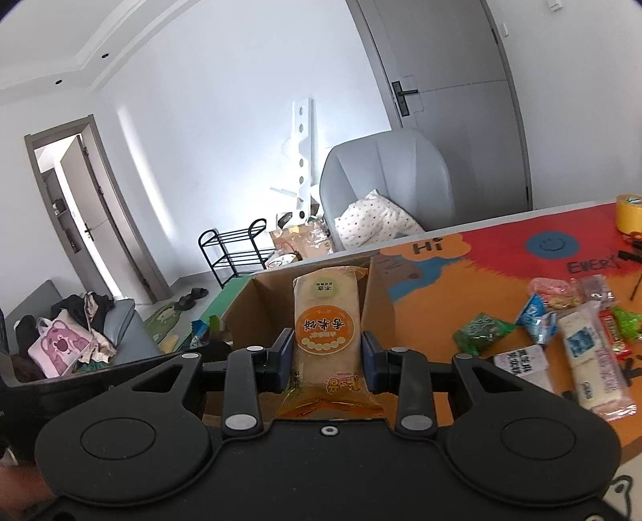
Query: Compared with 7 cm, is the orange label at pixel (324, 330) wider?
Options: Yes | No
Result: No
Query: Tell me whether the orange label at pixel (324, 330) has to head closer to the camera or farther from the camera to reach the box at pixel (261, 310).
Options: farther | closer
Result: farther
